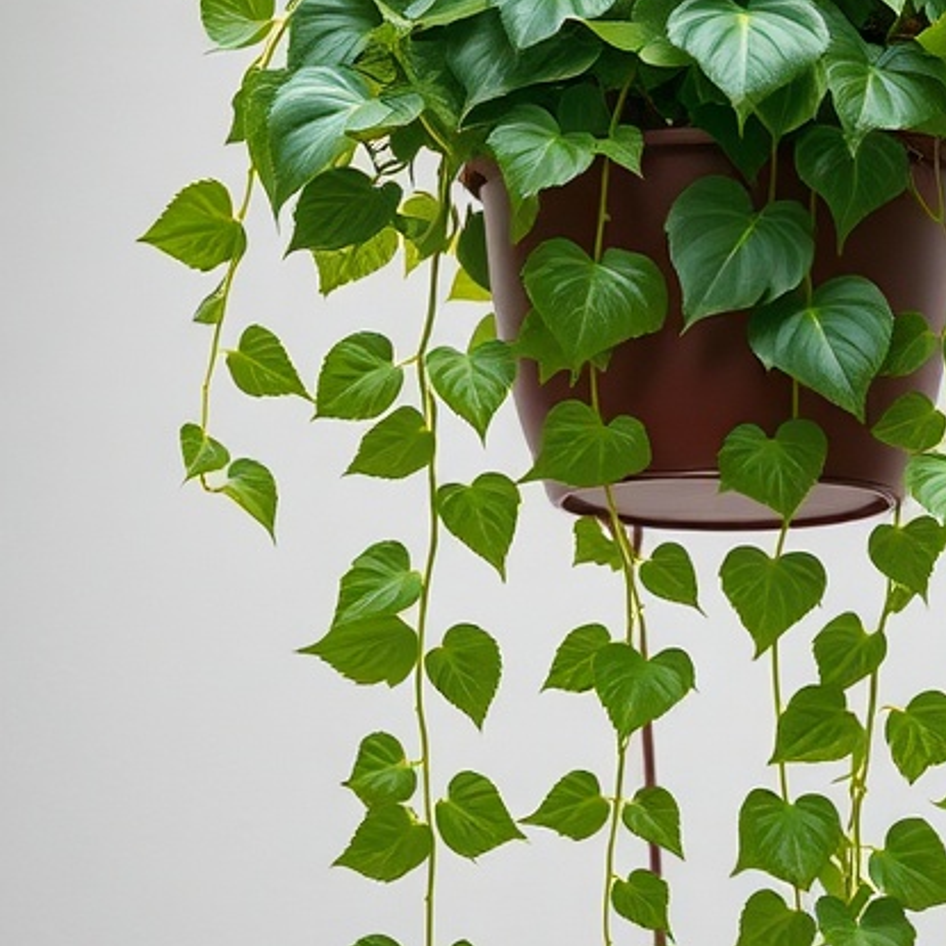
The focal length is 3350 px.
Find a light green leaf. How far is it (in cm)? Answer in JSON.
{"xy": [828, 338], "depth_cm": 154.7}
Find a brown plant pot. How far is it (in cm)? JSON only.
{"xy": [721, 349], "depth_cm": 161.9}
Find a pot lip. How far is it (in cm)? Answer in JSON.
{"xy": [705, 140], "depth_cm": 161.9}
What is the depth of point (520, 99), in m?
1.609
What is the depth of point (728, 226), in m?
1.557
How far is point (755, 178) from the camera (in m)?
1.612
